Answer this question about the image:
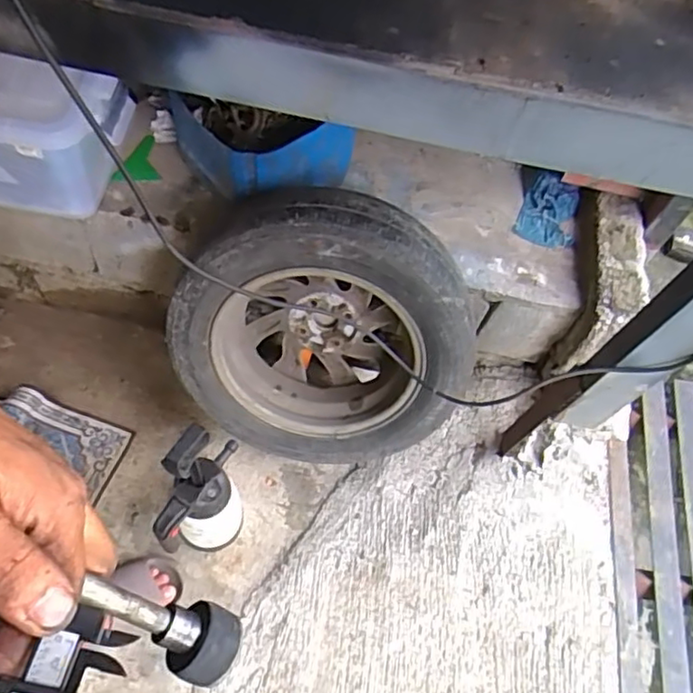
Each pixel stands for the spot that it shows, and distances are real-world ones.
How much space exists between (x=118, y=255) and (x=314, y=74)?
2.786ft

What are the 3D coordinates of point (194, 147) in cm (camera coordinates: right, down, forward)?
(-27.2, -35.6, 112.6)

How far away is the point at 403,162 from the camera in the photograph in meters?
1.361

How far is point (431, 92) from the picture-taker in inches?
21.24

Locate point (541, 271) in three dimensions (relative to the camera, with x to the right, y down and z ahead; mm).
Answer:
(397, -152, 1280)

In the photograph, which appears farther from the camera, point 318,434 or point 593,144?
point 318,434

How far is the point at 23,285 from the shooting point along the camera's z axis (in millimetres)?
1392

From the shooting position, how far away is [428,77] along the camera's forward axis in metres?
0.526

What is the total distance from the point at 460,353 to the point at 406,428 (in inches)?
7.91

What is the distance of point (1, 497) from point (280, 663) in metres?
1.037

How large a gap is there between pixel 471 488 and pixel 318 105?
89.8 cm

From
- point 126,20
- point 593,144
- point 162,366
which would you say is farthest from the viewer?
point 162,366

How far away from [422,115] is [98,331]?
112.5 centimetres

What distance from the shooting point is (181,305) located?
1.079m

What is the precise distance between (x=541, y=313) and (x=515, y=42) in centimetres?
75.6

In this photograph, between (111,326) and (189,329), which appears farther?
(111,326)

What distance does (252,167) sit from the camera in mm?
1035

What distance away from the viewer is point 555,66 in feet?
1.810

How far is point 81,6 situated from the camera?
51.5 cm

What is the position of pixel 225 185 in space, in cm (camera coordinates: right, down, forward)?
(-21.3, -28.4, 110.9)

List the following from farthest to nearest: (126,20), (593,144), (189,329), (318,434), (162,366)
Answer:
(162,366)
(318,434)
(189,329)
(593,144)
(126,20)

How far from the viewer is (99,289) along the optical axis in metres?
1.419

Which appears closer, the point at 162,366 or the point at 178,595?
the point at 178,595
